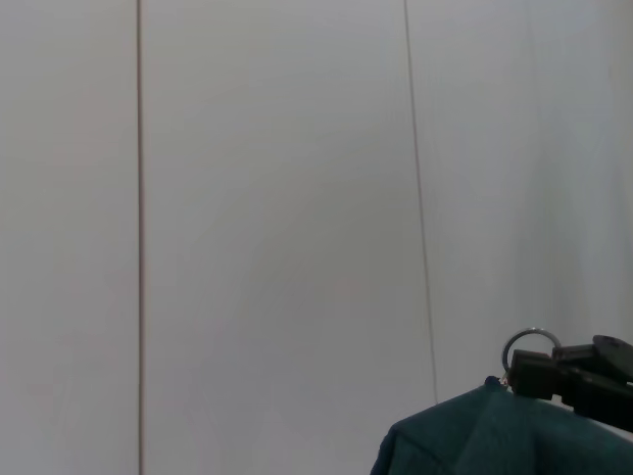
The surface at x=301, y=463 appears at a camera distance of 22.4 inches.
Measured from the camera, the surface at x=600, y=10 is 53.8 inches away.
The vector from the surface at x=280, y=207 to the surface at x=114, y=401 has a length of 9.2 inches.
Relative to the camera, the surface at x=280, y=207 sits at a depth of 23.4 inches.
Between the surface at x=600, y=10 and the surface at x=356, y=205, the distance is 39.5 inches.
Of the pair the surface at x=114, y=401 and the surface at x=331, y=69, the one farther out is the surface at x=331, y=69.
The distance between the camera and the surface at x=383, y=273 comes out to 27.3 inches.
